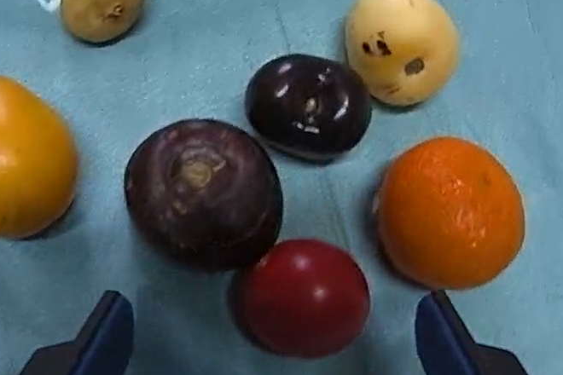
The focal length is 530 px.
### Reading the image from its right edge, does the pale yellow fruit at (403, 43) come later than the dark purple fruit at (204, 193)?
No

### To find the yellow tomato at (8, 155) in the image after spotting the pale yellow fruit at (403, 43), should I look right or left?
Left

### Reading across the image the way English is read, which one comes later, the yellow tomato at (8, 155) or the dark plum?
The dark plum

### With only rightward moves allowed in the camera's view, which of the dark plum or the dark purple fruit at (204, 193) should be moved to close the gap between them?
The dark purple fruit

